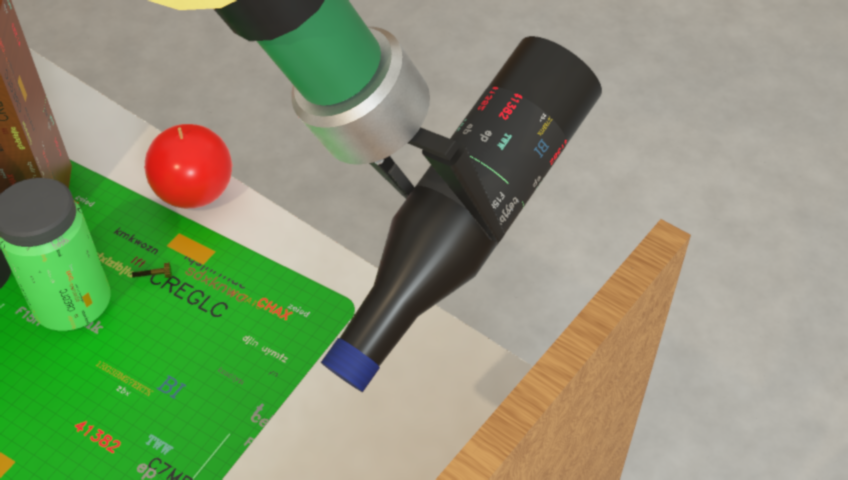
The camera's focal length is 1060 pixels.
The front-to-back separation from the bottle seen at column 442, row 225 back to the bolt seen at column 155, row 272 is 24.0 cm.
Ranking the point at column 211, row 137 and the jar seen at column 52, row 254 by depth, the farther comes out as the point at column 211, row 137.
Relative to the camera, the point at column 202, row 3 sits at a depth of 42.7 cm.
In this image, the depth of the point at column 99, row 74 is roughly 193.3 cm.
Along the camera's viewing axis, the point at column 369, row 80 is 50.8 cm out.
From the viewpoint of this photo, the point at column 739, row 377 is 151.0 cm away.
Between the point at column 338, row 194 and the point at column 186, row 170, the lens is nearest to the point at column 186, row 170.
